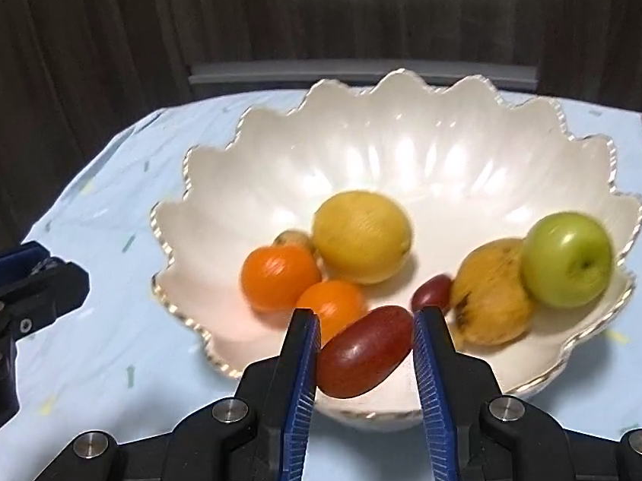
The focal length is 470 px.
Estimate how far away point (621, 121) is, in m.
0.387
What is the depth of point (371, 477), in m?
0.192
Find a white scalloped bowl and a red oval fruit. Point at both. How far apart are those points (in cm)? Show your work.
White scalloped bowl: pixel (474, 166), depth ≈ 34.5 cm
Red oval fruit: pixel (377, 341), depth ≈ 11.2 cm
Offset in the image plane ≈ 9.8 cm
Depth offset = 34.5 − 11.2 = 23.3 cm
Straight-line distance = √(offset in the image plane² + depth offset²) = √(9.8² + 23.3²) = 25.3 cm
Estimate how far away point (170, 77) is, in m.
0.780
